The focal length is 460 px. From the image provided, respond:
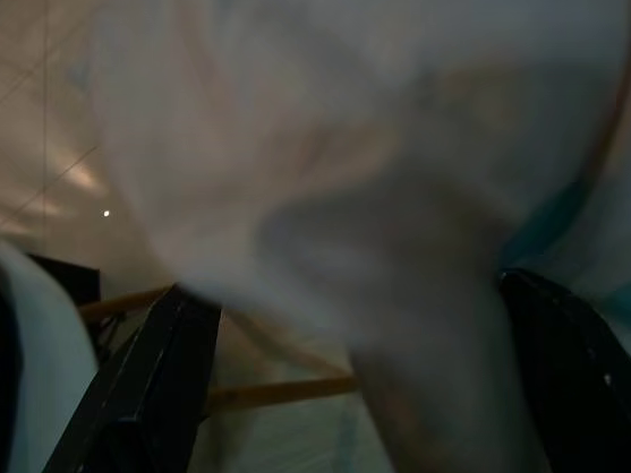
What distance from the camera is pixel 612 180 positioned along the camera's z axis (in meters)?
0.098

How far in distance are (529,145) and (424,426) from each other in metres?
0.057

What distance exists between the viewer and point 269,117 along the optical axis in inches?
3.55

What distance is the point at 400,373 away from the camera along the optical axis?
79mm

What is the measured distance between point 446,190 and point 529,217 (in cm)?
2.2

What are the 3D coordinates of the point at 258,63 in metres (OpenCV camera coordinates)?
(-0.012, -0.036, 0.095)

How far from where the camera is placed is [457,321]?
0.086m

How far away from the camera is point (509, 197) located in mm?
90

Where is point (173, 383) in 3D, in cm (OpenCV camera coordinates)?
(-2.4, 2.5, 7.8)

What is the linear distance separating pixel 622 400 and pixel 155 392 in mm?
73

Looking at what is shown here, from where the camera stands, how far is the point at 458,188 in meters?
0.085

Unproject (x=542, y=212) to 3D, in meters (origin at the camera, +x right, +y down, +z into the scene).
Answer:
(0.047, -0.005, 0.094)

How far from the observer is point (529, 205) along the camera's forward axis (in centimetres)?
9.2

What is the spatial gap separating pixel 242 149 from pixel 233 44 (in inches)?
1.06

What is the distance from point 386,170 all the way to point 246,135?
0.097 feet

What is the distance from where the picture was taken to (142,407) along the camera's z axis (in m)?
0.070

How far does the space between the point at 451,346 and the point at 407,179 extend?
0.106 feet

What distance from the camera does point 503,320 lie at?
0.286 feet
